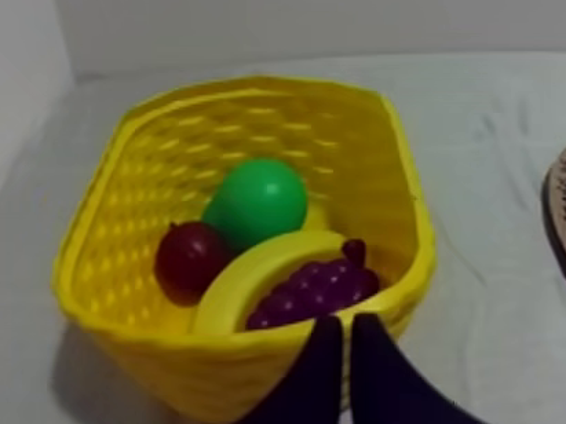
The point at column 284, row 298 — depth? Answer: 30.3 cm
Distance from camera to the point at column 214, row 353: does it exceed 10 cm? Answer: yes
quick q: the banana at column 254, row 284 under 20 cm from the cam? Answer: no
